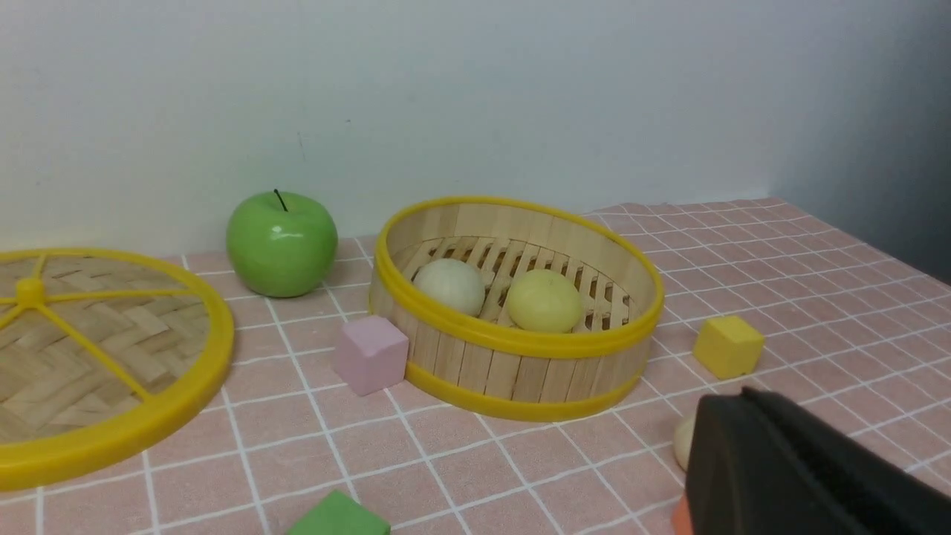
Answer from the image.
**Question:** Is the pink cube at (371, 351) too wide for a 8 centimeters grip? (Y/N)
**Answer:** N.

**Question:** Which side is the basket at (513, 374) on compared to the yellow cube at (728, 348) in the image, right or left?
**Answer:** Left.

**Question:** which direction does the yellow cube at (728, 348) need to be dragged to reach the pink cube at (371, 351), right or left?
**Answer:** Left.

